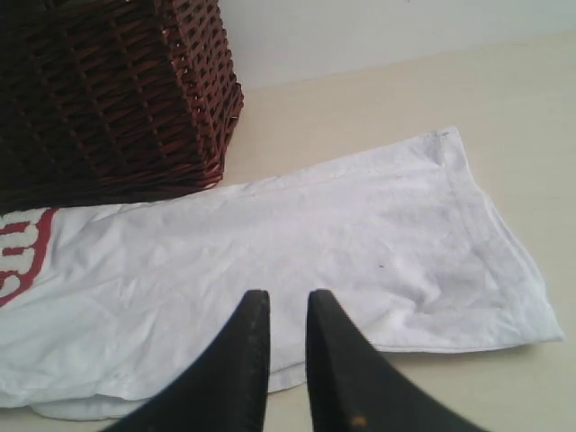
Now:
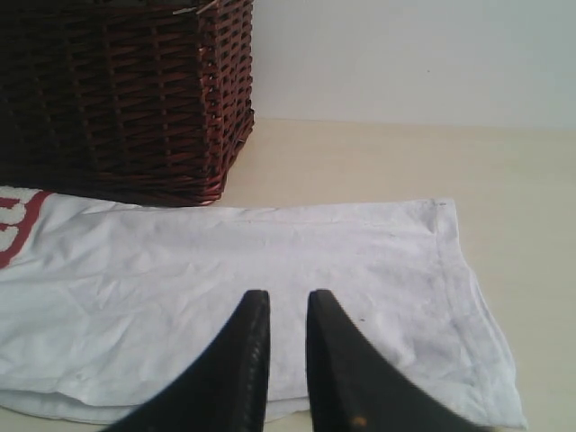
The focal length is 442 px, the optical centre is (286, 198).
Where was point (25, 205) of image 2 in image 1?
[36, 225]
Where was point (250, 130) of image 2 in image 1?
[241, 105]
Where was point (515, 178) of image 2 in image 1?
[518, 91]
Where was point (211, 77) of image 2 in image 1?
[182, 58]
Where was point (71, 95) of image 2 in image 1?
[52, 109]
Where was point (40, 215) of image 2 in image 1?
[52, 232]
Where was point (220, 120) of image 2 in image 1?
[203, 100]
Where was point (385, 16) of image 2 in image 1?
out of view
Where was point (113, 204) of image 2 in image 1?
[120, 206]
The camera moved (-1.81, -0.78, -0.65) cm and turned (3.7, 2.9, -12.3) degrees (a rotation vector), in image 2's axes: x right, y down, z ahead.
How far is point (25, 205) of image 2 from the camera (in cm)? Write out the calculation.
Match in image 1: (36, 225)
Lens distortion: small
With the camera's turn undone = (36, 225) rotated by (-3.7, -2.9, 12.3) degrees = (2, 197)
Disparity in x = 2 - 25 = -23 px
Pixels from centre = 2 - 286 = -284 px
Depth = (focal length · move right - pixels from centre · move ahead) / disparity = (442 · (-1.81) - (-284) · (-0.65)) / (-23) = (-800.02 - 184.6) / (-23) = -984.62 / (-23) = 42.8 cm
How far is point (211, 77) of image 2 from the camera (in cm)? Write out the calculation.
Match in image 1: (182, 58)
Lens distortion: small
With the camera's turn undone = (182, 58) rotated by (-3.7, -2.9, 12.3) degrees = (190, 66)
Disparity in x = 190 - 211 = -21 px
Pixels from centre = 190 - 286 = -96 px
Depth = (focal length · move right - pixels from centre · move ahead) / disparity = (442 · (-1.81) - (-96) · (-0.65)) / (-21) = (-800.02 - 62.4) / (-21) = -862.42 / (-21) = 41.1 cm
